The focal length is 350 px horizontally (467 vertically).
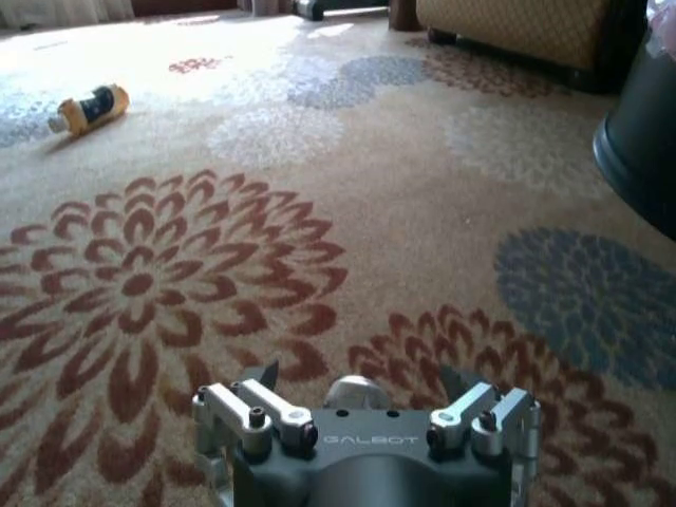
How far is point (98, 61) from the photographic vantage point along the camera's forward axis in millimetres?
1480

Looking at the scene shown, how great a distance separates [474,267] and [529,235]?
12.5cm

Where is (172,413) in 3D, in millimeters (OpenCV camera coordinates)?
(-171, 118, 344)

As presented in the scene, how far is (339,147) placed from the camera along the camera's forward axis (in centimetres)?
79.0

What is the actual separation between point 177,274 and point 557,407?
485 mm

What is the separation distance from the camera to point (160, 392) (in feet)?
1.18

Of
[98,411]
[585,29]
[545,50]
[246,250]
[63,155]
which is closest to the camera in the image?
[98,411]

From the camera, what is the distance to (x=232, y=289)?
1.530 feet

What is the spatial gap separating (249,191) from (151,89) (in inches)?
30.18

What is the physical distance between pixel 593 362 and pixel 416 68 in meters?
1.10

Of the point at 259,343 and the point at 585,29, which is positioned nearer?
the point at 259,343

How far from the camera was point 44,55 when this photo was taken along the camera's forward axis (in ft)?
5.25

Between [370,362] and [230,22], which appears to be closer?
[370,362]

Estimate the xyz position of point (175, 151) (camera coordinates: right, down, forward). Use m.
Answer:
(-0.386, -0.183, 0.792)

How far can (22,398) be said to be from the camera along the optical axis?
35.8 cm

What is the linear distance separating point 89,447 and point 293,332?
21.3 centimetres

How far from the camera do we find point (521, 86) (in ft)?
3.61

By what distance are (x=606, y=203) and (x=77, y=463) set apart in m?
0.80

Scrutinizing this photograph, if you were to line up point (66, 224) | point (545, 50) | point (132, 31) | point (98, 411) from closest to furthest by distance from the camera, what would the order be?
point (98, 411)
point (66, 224)
point (545, 50)
point (132, 31)

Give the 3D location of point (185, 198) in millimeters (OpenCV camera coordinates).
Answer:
(-295, -83, 641)

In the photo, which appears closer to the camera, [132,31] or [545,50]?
[545,50]

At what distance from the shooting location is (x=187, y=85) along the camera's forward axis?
3.911ft

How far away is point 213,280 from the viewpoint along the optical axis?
481 mm
